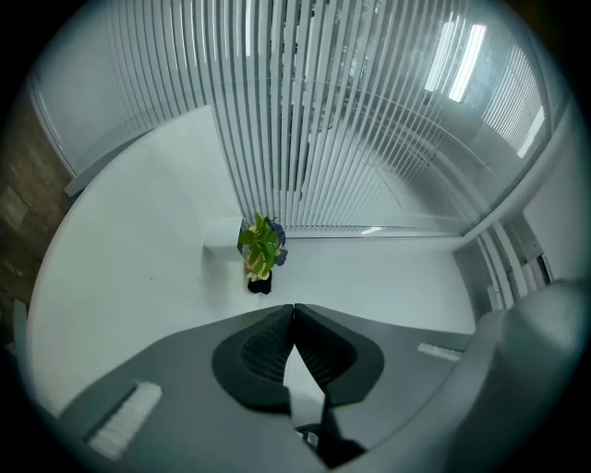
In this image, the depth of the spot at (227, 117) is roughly 23.0 centimeters.
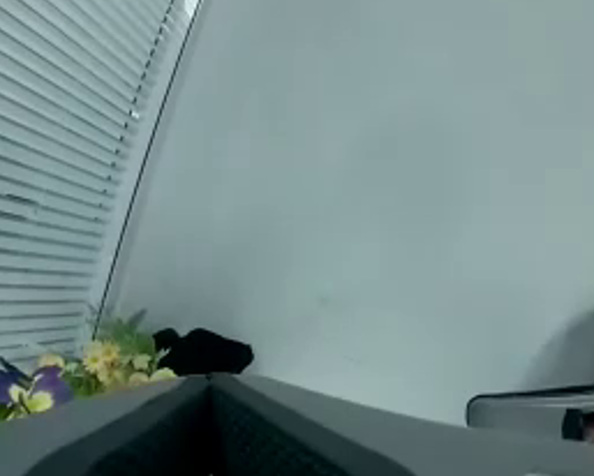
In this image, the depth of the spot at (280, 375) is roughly 73.4 centimeters.
